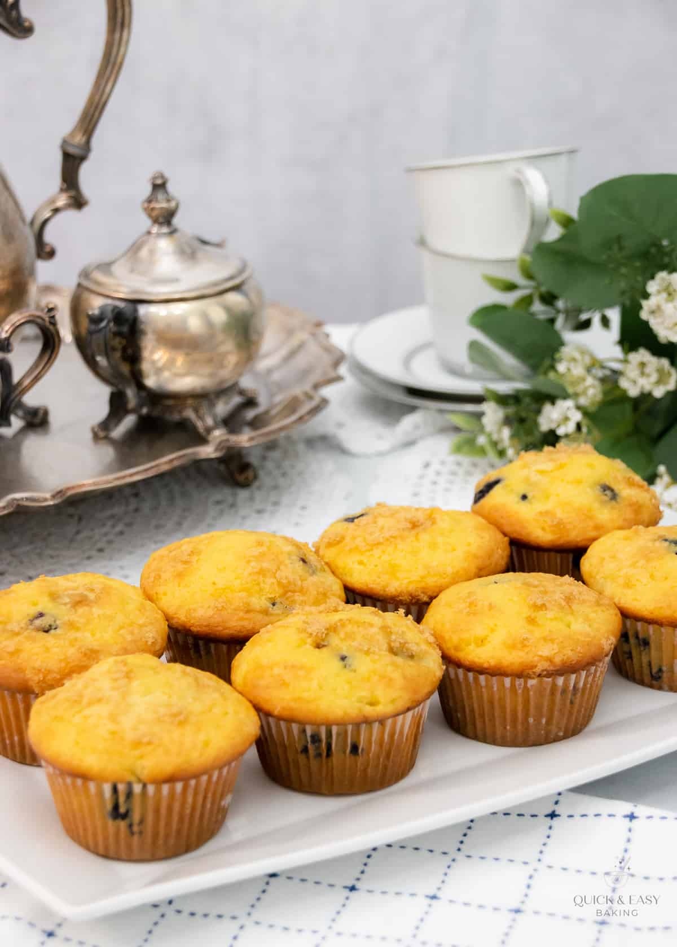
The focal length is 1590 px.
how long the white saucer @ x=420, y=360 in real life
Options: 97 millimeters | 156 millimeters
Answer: 156 millimeters
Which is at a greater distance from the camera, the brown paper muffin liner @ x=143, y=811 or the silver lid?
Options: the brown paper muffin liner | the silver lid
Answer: the silver lid
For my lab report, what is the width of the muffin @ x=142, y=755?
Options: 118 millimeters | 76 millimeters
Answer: 76 millimeters
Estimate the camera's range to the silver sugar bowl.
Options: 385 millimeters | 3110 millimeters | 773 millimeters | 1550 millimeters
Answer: 773 millimeters
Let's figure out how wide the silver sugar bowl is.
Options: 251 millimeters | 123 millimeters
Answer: 123 millimeters
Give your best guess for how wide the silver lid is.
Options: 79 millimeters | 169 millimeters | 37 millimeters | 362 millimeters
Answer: 79 millimeters
